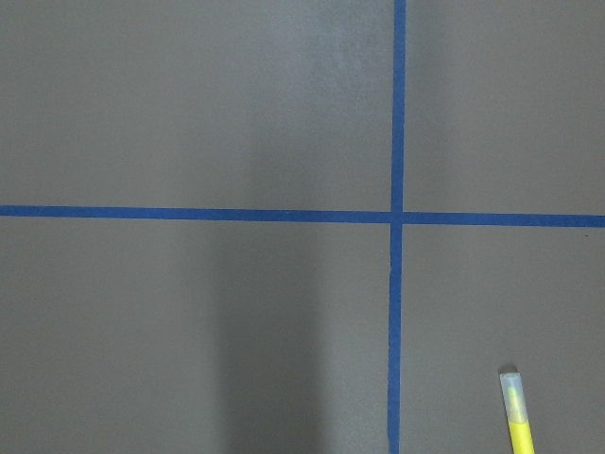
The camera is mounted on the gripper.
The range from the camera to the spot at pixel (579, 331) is 35.3 cm.
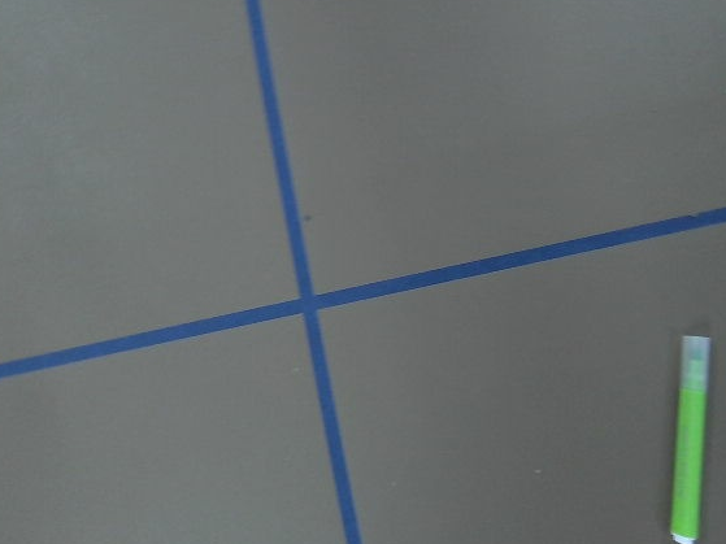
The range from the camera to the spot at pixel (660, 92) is 41.1 cm.
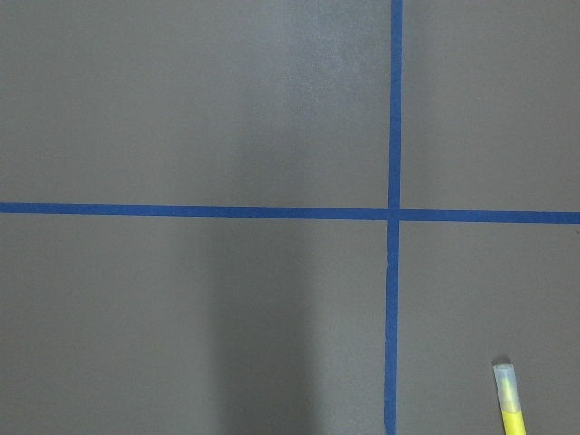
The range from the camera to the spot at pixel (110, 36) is 40.2 cm.
